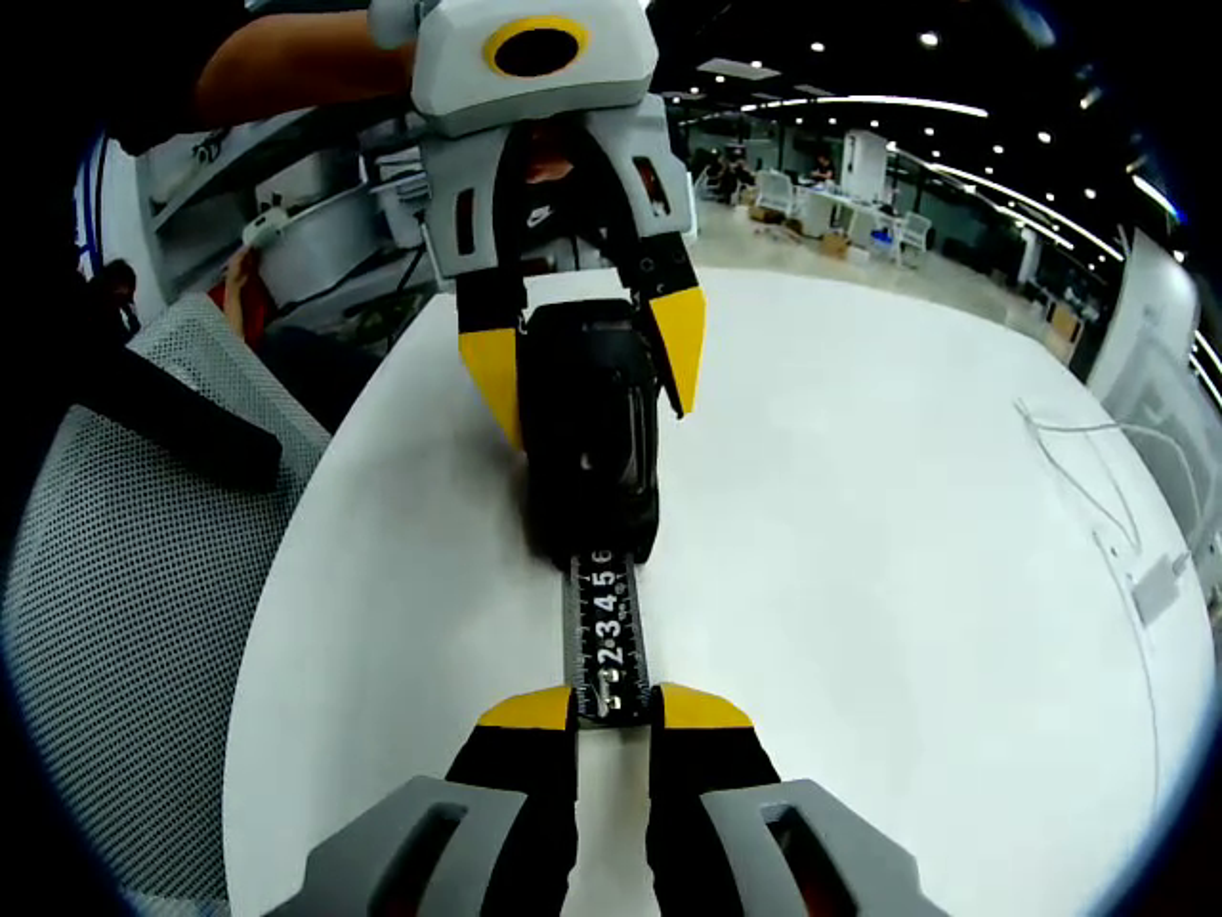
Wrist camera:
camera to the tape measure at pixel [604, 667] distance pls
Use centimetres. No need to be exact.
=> 12 cm
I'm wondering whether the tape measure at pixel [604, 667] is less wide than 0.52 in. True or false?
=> False
